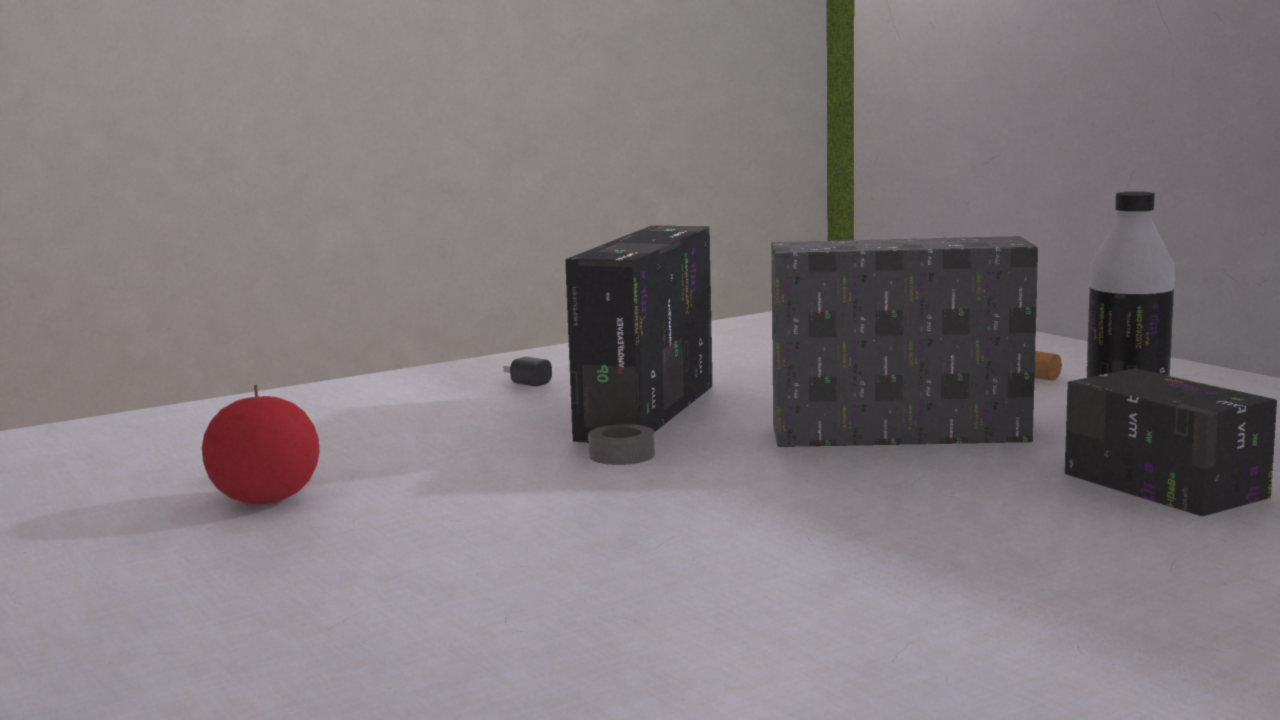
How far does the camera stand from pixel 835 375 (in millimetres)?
1193

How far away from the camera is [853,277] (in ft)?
3.86

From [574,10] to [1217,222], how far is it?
2.84 metres

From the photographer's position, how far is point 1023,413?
1.19m

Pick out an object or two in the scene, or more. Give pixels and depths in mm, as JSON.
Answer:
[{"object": "box", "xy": [1171, 440], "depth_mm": 1021}, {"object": "charger", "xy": [530, 371], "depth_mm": 1432}]

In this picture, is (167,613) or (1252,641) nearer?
(1252,641)

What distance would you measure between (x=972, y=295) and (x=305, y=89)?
271.0 cm

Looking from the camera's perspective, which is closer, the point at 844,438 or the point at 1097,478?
the point at 1097,478

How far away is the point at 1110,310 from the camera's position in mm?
1210

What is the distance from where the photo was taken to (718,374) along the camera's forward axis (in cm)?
147.1

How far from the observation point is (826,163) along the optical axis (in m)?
4.71

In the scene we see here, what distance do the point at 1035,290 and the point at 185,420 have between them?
75.0 centimetres

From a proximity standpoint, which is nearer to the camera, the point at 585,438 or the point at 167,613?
the point at 167,613

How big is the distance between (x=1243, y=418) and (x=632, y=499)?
424 millimetres

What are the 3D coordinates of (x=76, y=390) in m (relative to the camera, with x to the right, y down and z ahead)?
(-1.265, 0.068, 3.364)

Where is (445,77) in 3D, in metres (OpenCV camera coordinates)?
(-0.497, -0.722, 3.827)

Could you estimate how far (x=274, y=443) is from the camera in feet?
3.49

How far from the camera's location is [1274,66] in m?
1.35
